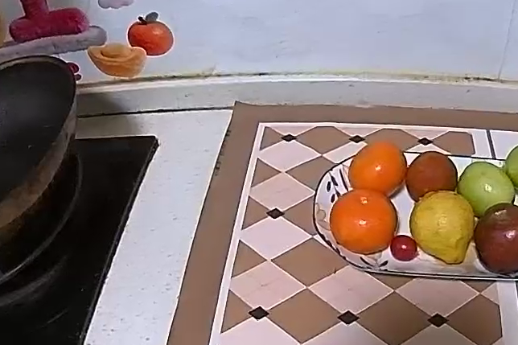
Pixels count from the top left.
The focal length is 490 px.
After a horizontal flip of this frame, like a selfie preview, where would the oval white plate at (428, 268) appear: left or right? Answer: left
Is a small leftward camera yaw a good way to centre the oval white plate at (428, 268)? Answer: no
